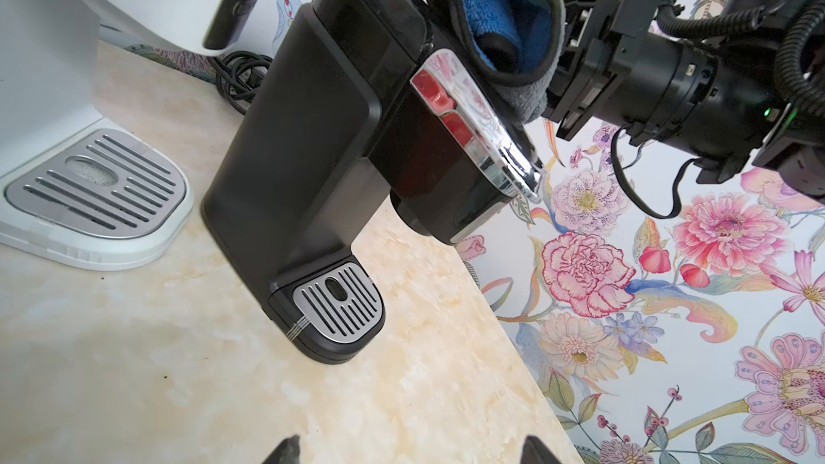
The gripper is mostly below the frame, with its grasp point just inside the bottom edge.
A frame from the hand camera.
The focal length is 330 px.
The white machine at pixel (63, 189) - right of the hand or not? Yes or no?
No.
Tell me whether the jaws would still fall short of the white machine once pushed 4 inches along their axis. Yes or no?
Yes.
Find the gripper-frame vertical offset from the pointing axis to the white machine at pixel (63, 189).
Up: 1.5 inches.
